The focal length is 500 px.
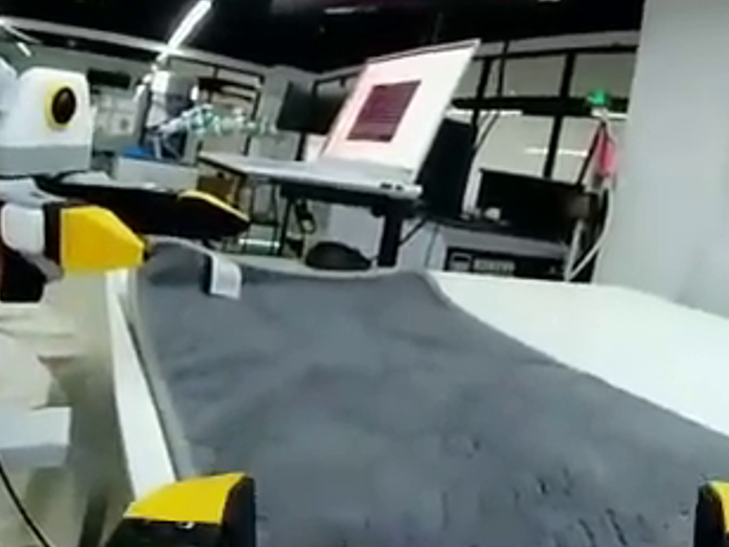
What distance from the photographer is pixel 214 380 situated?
0.272m

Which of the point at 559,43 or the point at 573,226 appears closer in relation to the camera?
the point at 573,226

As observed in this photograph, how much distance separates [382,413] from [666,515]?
15.9 cm

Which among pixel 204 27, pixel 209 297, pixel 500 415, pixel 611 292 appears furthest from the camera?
pixel 204 27

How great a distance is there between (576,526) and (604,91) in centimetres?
405.5

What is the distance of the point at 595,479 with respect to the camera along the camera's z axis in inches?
8.61

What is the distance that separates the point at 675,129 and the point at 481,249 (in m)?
1.362

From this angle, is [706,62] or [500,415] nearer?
[500,415]

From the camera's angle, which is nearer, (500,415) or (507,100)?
(500,415)

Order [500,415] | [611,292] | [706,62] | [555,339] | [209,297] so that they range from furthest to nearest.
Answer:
[706,62], [611,292], [555,339], [209,297], [500,415]

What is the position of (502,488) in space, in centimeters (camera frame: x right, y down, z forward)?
(5.9, 9.9, 20.6)

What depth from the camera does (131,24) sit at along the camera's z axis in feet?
16.388

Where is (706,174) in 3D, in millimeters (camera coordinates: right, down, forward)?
(1839, -547, 2222)

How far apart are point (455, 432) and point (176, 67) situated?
20.573 ft

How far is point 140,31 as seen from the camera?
511.3 cm

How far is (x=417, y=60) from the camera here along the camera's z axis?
2.592 feet

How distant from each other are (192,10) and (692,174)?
16.738ft

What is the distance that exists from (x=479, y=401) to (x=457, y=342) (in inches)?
4.98

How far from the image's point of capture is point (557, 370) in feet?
1.246

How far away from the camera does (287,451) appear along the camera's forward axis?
0.215m

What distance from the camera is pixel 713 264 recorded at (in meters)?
2.266

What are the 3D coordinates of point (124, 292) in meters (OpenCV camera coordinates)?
(-0.214, 0.017, 0.405)

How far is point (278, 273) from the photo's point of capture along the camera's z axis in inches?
20.26
